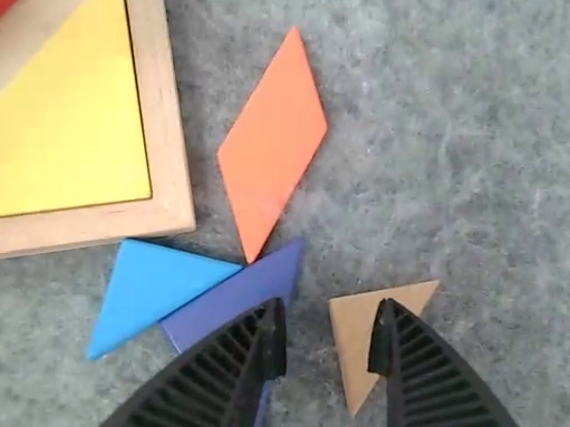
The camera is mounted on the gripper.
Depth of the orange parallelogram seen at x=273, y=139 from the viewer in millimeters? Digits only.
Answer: 160
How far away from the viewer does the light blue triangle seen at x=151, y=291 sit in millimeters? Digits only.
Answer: 146
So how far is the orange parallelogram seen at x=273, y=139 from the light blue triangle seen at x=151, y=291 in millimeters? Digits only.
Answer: 59
